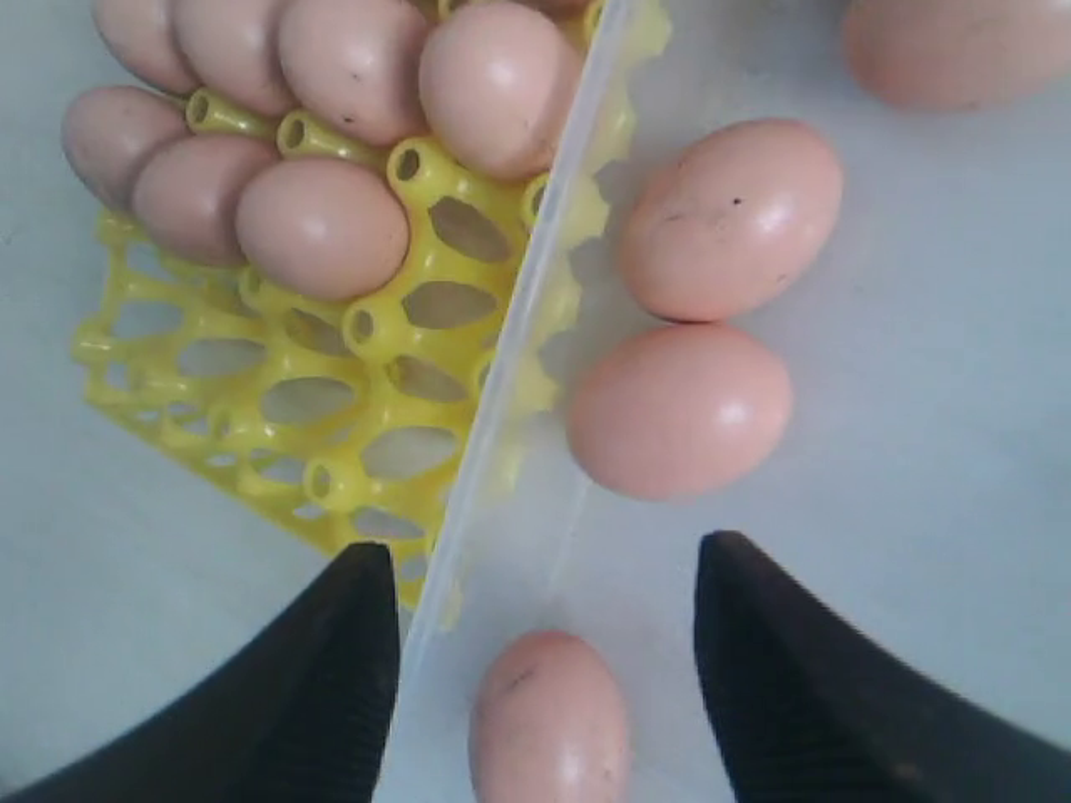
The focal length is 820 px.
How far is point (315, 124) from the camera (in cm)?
25.3
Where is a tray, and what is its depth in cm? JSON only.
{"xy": [318, 419], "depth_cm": 27.9}
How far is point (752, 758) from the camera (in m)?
0.096
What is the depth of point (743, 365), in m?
0.191
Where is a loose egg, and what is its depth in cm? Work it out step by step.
Position in the image: (678, 410)
Edge pixels: (571, 443), (789, 378)
Apparent span = √((789 - 571)² + (443 - 378)²) = 227 px
Physical span ≈ 5.5 cm
Distance = focal length · physical span / apparent span = 820 · 5.5 / 227 = 19.9 cm
